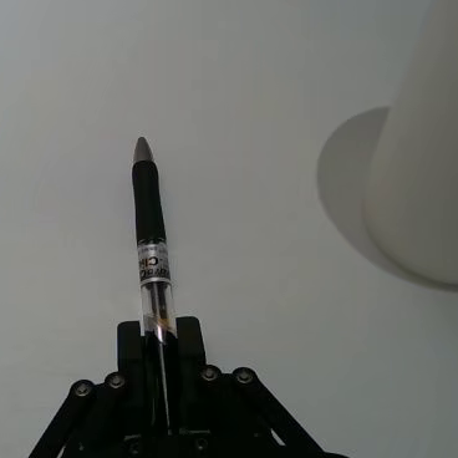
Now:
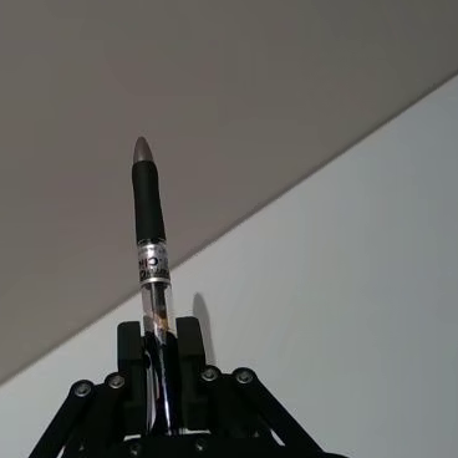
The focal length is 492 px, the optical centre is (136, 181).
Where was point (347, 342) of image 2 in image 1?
[93, 108]
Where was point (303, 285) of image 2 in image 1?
[61, 43]
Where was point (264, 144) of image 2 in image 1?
out of view
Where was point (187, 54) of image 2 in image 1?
out of view
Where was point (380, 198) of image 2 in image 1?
out of view
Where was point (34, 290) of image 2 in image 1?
out of view
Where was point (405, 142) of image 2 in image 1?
out of view
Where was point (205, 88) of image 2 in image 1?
out of view
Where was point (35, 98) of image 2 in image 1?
out of view
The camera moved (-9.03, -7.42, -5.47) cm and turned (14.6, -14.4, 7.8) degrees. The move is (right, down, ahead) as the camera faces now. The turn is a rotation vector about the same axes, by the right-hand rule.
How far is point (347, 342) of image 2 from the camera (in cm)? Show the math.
Same point in image 1: (93, 108)
Lens distortion: small
With the camera's turn undone = (93, 108) rotated by (-14.6, 14.4, -7.8) degrees = (217, 232)
Shift in x = 217 - 347 = -130 px
Pixels from centre = 217 - 136 = 81 px
Depth = (focal length × move right - pixels from centre × move ahead) / shift = (492 × (-9.03) - 81 × (-5.47)) / (-130) = (-4442.76 - (-443.07)) / (-130) = -3999.69 / (-130) = 30.8 cm
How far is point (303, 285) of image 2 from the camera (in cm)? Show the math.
Same point in image 1: (61, 43)
Lens distortion: small
With the camera's turn undone = (61, 43) rotated by (-14.6, 14.4, -7.8) degrees = (177, 175)
Shift in x = 177 - 303 = -126 px
Pixels from centre = 177 - 136 = 41 px
Depth = (focal length × move right - pixels from centre × move ahead) / shift = (492 × (-9.03) - 41 × (-5.47)) / (-126) = (-4442.76 - (-224.27)) / (-126) = -4218.49 / (-126) = 33.5 cm
